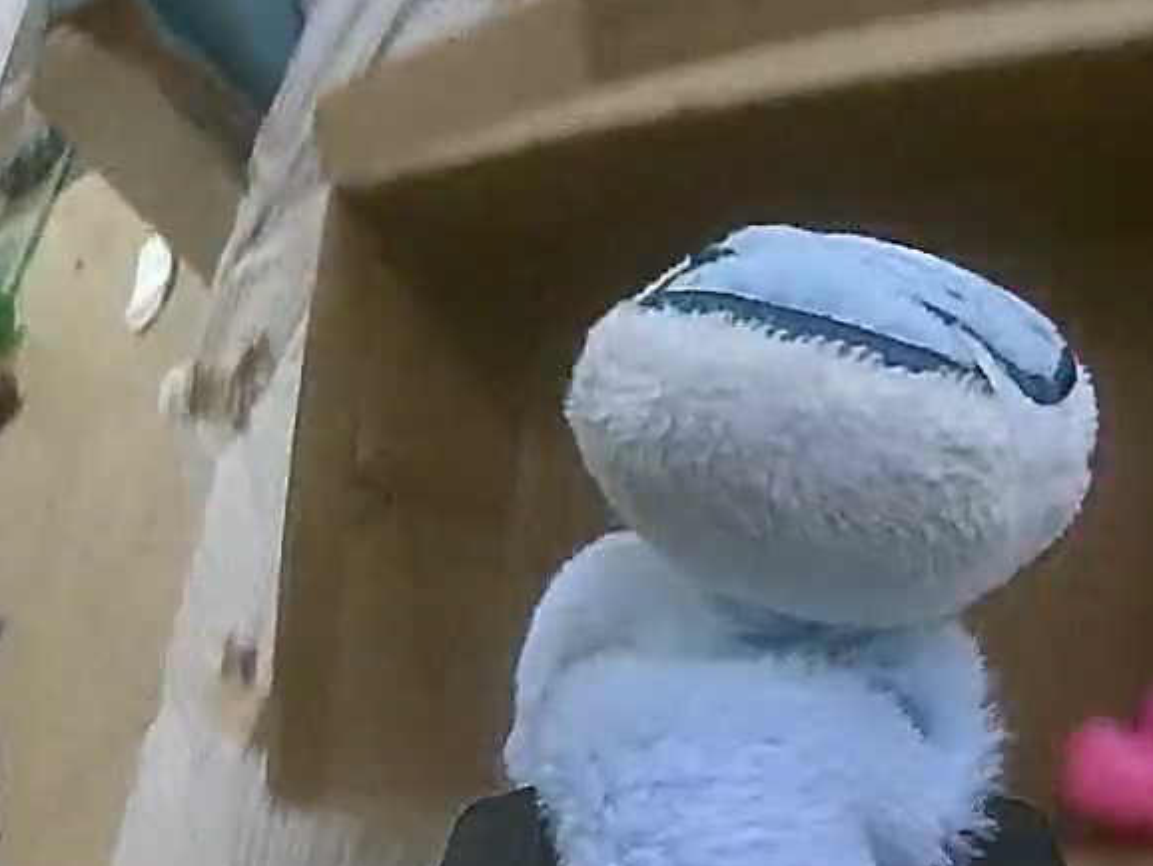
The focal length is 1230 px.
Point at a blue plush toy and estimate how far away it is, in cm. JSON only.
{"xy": [836, 435], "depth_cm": 9.1}
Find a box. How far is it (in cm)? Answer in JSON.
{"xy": [1090, 84], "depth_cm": 27.2}
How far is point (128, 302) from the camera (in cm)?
182.4
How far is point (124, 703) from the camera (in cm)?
125.4
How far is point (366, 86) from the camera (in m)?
0.374
